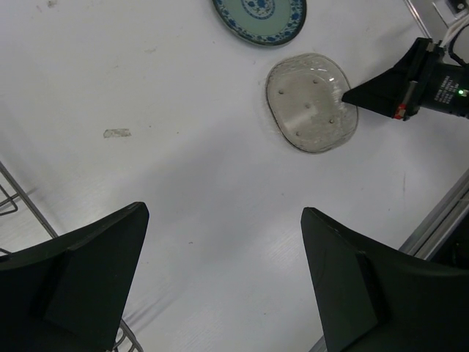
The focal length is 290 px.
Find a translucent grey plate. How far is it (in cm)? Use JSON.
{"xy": [306, 87], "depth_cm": 43.3}
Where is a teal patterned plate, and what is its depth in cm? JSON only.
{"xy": [264, 22], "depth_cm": 41.8}
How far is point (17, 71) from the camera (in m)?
0.316
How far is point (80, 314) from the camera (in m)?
0.088
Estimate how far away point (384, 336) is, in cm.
7.0
